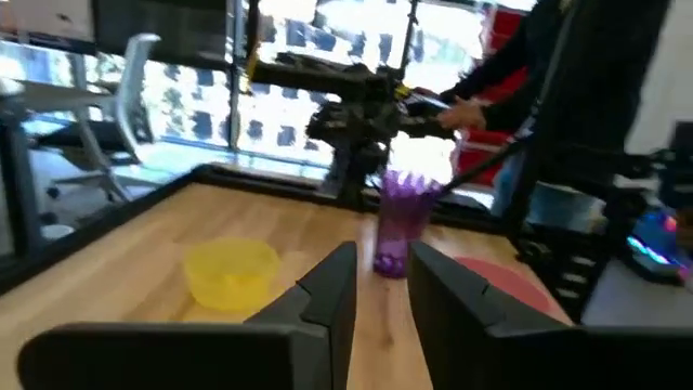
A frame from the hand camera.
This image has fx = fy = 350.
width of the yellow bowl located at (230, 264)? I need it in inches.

My estimate is 4 in.

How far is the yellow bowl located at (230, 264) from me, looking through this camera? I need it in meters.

I'd estimate 0.47 m.

